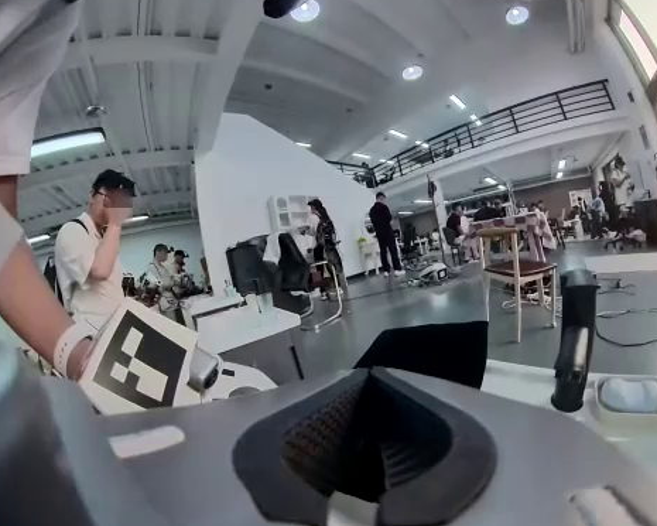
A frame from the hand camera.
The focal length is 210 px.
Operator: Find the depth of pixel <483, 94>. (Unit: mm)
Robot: 3456 millimetres
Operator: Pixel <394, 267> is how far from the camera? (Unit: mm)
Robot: 3967 millimetres
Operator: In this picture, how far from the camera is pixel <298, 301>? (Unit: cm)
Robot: 253.5 centimetres
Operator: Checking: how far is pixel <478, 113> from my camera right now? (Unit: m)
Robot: 3.885 metres
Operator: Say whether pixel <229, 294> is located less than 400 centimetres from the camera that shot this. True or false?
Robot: True
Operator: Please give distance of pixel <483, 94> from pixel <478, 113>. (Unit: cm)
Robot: 53.5 centimetres
